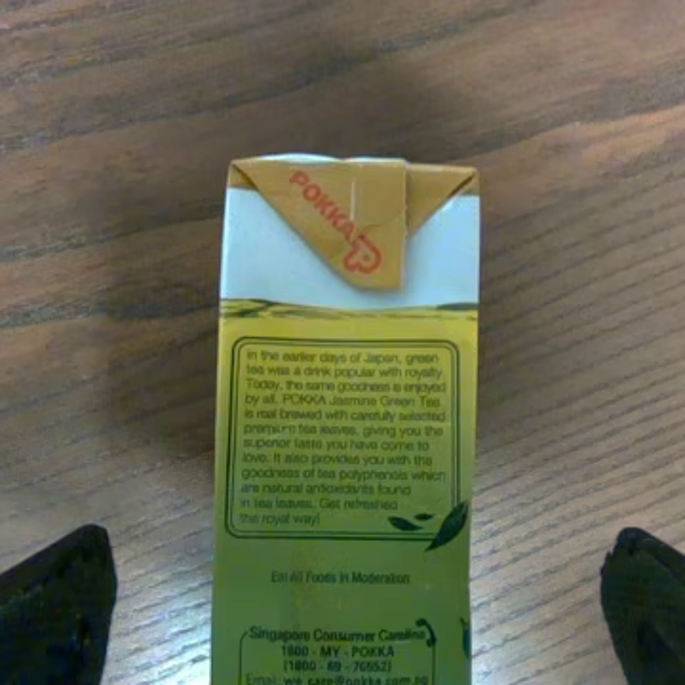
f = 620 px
Prompt: What move do the gripper fingers need, in their own frame, to reach the carton at (352, 231)?
Response: Right 0.1 cm; up 4.7 cm; forward 1.7 cm

